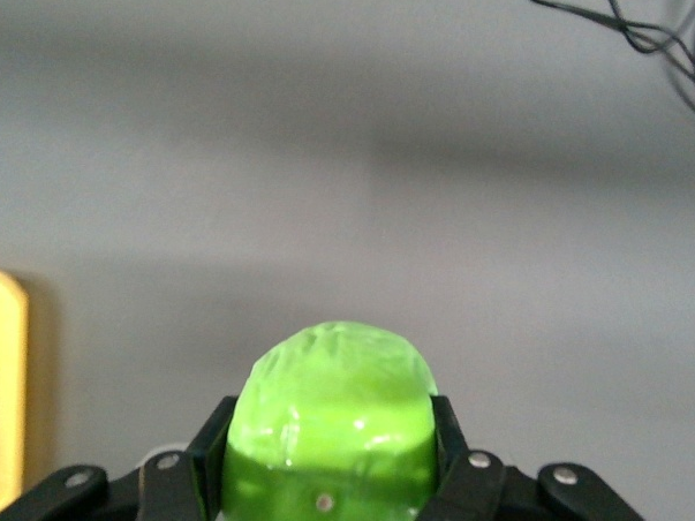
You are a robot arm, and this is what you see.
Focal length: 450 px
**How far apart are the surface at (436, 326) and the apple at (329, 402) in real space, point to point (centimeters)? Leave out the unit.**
31

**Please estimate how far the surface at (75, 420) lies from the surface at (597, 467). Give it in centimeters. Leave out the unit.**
53

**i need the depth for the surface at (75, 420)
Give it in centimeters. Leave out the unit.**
46

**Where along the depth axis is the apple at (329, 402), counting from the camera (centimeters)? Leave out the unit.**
12

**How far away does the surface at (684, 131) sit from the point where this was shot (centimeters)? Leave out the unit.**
38

